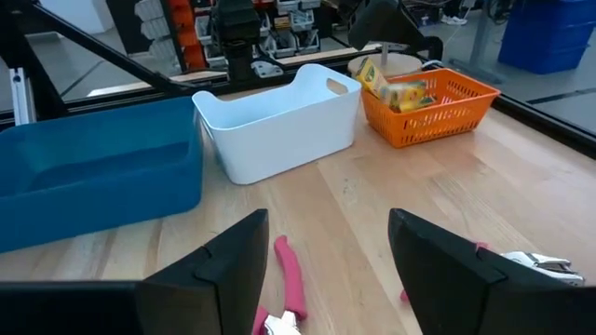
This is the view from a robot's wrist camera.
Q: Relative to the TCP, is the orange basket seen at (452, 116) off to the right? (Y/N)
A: Y.
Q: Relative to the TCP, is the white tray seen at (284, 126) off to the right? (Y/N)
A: N.
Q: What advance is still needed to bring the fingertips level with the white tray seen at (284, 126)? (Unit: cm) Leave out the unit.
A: 23.6
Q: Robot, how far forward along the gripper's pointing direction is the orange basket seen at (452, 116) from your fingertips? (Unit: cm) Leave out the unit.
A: 28.7
